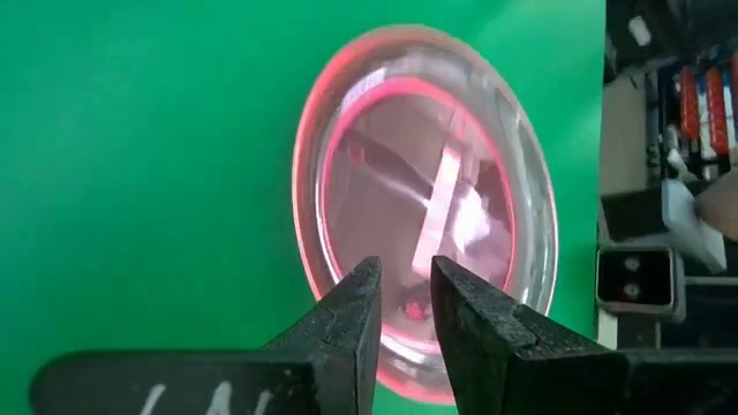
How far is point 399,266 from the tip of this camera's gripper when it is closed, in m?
0.04

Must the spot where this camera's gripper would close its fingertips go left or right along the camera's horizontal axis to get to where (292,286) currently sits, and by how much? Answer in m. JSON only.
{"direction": "left", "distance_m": 0.038}

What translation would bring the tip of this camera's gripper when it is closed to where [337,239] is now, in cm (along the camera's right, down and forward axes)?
(-2.3, -0.8, 3.2)

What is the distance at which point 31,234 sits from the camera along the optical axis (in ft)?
0.29

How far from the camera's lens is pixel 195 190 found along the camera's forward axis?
113mm

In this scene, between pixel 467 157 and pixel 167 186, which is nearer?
pixel 167 186

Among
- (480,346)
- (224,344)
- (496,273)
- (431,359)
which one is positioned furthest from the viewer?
(496,273)

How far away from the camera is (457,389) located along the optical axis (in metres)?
0.08

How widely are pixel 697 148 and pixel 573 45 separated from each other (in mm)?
2303

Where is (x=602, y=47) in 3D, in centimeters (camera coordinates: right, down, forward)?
(20.6, -14.6, 33.1)

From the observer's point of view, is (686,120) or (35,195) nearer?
(35,195)

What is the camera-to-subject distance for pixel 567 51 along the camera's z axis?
0.29m

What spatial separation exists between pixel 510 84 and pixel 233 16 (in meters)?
0.17

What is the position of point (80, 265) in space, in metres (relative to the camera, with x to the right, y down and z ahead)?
(-0.074, 0.014, 0.094)

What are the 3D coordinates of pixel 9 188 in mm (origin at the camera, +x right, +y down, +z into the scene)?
(-86, -5, 88)

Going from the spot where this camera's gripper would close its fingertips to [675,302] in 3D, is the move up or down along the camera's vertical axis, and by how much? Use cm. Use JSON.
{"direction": "down", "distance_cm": 3.6}

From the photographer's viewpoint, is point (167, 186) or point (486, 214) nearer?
point (167, 186)

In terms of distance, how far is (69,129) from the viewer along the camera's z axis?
0.10 m

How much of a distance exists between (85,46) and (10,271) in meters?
0.06

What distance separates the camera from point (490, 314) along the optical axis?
68 mm

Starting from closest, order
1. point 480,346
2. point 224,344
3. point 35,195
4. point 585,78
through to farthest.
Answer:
point 480,346
point 35,195
point 224,344
point 585,78

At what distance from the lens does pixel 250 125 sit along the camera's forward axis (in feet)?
0.42

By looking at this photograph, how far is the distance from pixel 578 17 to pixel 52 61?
35.6 cm

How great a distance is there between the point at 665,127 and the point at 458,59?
2585 millimetres

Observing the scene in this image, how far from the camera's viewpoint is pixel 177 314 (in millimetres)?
107

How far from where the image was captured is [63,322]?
0.299 feet

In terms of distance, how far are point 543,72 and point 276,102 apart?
0.21m
